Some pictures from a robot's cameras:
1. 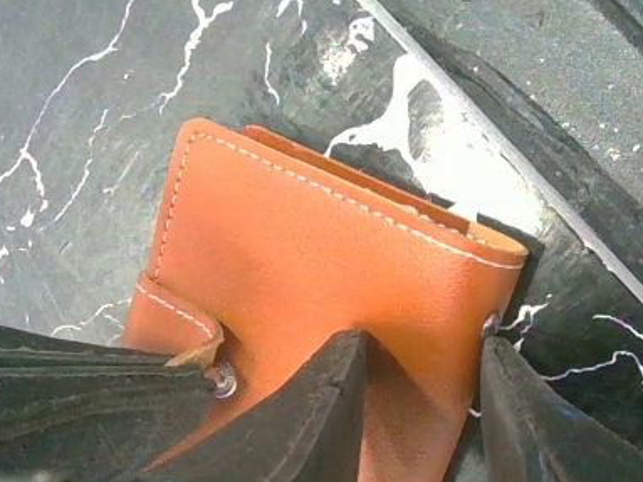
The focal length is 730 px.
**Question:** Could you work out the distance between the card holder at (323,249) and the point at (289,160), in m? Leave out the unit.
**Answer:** 0.019

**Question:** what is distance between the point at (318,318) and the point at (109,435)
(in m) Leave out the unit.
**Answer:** 0.045

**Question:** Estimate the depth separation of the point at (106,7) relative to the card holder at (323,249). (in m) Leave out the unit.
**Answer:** 0.038

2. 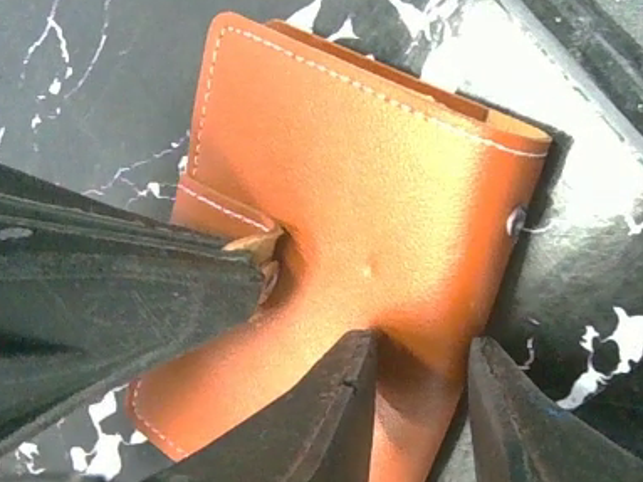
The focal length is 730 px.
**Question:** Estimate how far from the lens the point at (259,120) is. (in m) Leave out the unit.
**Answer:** 0.152

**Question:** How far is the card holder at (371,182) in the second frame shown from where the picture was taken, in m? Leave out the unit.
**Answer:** 0.140

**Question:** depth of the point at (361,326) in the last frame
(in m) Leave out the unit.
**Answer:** 0.149

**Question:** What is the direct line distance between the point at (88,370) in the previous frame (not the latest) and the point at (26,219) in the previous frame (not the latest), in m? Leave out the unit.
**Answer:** 0.083

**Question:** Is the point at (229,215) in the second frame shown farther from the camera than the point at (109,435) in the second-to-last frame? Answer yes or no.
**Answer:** Yes

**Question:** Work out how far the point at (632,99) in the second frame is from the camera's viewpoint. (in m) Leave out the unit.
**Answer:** 0.131

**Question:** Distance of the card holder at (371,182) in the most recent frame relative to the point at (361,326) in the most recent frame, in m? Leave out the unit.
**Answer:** 0.030

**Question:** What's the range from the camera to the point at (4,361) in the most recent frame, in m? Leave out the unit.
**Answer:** 0.141

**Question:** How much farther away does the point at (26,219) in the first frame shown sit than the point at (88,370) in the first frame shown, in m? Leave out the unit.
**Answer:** 0.069

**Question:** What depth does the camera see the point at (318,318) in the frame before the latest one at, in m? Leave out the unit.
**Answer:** 0.152

